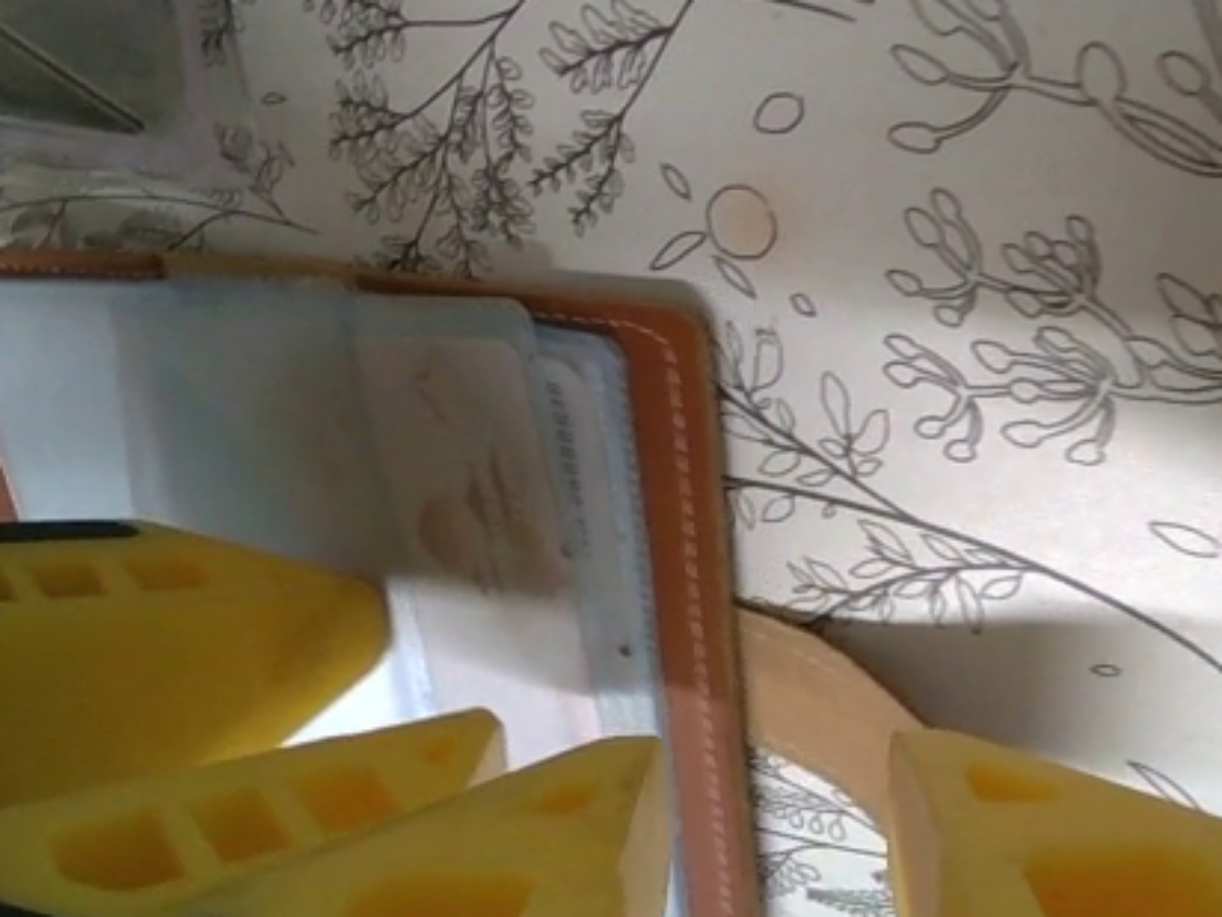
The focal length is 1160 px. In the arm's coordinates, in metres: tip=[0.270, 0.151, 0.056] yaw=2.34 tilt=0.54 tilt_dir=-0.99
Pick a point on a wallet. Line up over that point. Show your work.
Wallet: at (496, 449)
Where the gripper would land: (982, 535)
Offset right in the image ~ -0.066 m
Offset up in the image ~ 0.000 m
Image right, in the arm's axes = (cos(yaw), sin(yaw)) = (cos(2.34), sin(2.34)) = (-0.696, 0.718)
Image up, in the arm's axes = (-sin(yaw), cos(yaw)) = (-0.718, -0.696)
Move = offset right * image right + offset up * image up = -0.066 * (-0.696, 0.718) + 0.000 * (-0.718, -0.696) = (0.046, -0.047) m
Goal = tip + move = (0.270, 0.151) + (0.046, -0.047) = (0.316, 0.104) m
Distance to move = sqrt(0.046**2 + (-0.047)**2) = 0.066 m
Lined up to begin with (within 0.02 m)? 0.066 >= 0.02, so no
